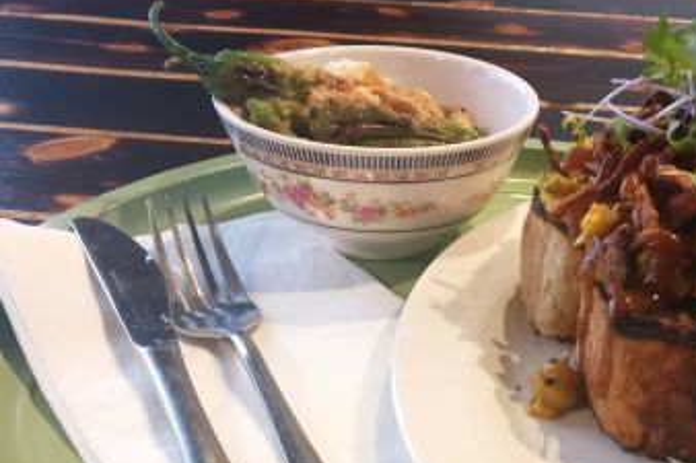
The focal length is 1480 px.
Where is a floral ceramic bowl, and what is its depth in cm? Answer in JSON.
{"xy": [392, 177], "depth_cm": 54.9}
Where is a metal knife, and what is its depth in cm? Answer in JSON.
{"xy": [204, 461], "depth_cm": 46.3}
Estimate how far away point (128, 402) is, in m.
0.493
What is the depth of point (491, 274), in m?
0.556
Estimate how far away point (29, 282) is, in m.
0.525
